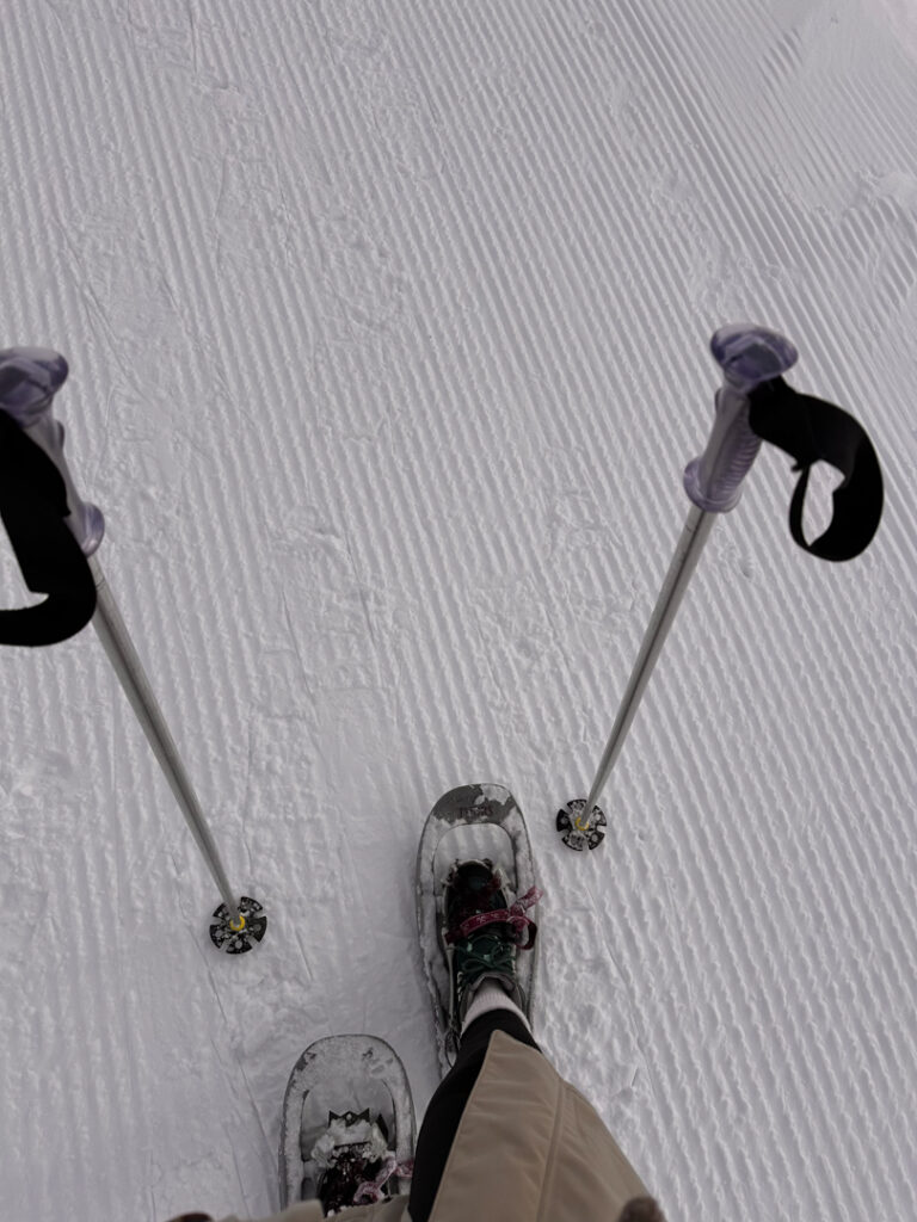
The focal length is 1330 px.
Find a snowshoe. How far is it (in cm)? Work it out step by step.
Pixel: (474, 902)
Endpoints: (448, 1071), (481, 784)
Apparent size = √((481 - 448)² + (1071 - 784)²) = 289 px
Actual size ≈ 46.2 cm
Distance = focal length · actual size / apparent size = 1330 · 46.2 / 289 = 212.6 cm
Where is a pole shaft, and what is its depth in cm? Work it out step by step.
Pixel: (155, 724)
Endpoints: (90, 560), (237, 923)
Apparent size = √((237 - 90)² + (923 - 560)²) = 392 px
Actual size ≈ 45.6 cm
Distance = focal length · actual size / apparent size = 1330 · 45.6 / 392 = 154.7 cm
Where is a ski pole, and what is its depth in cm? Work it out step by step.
Pixel: (707, 500)
Endpoints: (574, 849), (765, 332)
Apparent size = √((765 - 574)² + (849 - 332)²) = 551 px
Actual size ≈ 58.3 cm
Distance = focal length · actual size / apparent size = 1330 · 58.3 / 551 = 140.7 cm
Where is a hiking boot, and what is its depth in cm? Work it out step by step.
Pixel: (481, 936)
Endpoints: (457, 1038), (487, 858)
Apparent size = √((487 - 457)² + (1038 - 858)²) = 182 px
Actual size ≈ 28.7 cm
Distance = focal length · actual size / apparent size = 1330 · 28.7 / 182 = 209.7 cm
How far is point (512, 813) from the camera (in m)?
2.182
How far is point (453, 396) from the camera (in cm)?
262.6
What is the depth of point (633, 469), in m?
2.576
